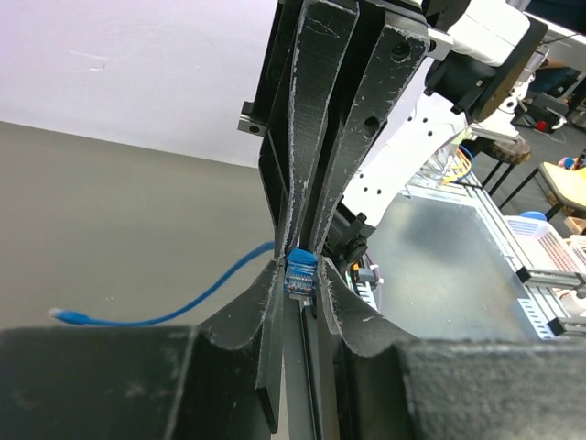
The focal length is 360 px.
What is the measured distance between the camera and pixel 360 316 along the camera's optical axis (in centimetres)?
8.6

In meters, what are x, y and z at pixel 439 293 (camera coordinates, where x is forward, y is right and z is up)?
(0.683, 0.271, -0.140)

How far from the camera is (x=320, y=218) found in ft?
0.552

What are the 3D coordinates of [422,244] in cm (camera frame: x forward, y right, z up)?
(77.5, 27.1, -5.1)

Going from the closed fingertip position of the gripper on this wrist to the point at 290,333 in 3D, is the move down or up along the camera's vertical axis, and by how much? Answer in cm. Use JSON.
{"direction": "down", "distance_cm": 15.0}

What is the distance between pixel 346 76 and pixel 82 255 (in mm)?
497

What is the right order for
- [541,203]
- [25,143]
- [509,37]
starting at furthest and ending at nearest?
[541,203] → [25,143] → [509,37]

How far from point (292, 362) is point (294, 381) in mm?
27

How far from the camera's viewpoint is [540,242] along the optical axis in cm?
160.7

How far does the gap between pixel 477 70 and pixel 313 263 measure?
0.403 meters

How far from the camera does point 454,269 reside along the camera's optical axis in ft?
2.449

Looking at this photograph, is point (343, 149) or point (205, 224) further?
point (205, 224)

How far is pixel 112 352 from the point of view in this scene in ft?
0.108

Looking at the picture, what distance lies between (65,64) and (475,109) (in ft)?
2.239

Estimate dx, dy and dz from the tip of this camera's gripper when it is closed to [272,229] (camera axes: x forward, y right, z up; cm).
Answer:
(52.1, -4.8, 0.2)

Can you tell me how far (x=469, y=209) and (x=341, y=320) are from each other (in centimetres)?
97.0

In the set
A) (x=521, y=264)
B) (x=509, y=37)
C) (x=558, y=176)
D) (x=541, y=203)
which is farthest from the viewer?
(x=541, y=203)

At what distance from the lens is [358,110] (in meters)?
0.158

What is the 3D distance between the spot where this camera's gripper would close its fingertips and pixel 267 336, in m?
0.074

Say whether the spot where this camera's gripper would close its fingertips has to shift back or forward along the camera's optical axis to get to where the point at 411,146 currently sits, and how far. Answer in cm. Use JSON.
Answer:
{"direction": "forward", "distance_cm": 32.9}

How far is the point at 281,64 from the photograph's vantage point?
0.169 m

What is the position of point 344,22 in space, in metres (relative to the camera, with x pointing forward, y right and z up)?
(0.139, 0.018, 0.078)

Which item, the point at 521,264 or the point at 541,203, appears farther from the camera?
the point at 541,203

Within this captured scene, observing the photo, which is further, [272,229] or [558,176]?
[558,176]

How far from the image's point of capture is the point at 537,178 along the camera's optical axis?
3.027 meters

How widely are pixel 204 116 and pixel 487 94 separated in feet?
1.707

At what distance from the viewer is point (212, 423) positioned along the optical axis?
4.5 cm
